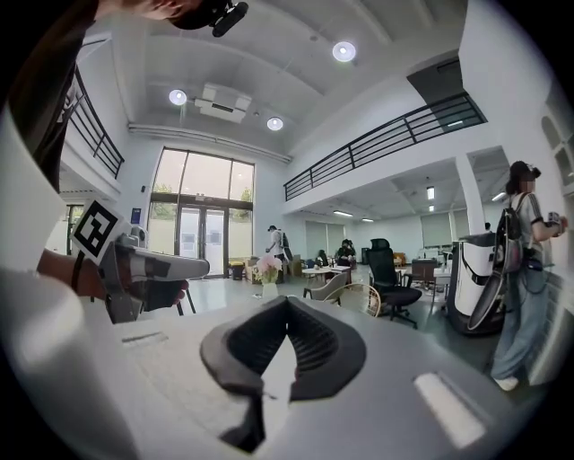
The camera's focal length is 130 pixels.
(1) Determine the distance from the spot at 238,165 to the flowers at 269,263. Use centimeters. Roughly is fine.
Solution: 541 centimeters
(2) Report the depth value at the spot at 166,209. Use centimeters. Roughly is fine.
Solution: 343 centimeters
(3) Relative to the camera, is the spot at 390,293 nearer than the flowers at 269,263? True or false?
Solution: False
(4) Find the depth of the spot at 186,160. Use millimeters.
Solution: 3834 millimeters
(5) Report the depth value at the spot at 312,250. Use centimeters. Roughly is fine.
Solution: 608 centimeters
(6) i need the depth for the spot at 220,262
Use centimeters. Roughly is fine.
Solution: 424 centimeters
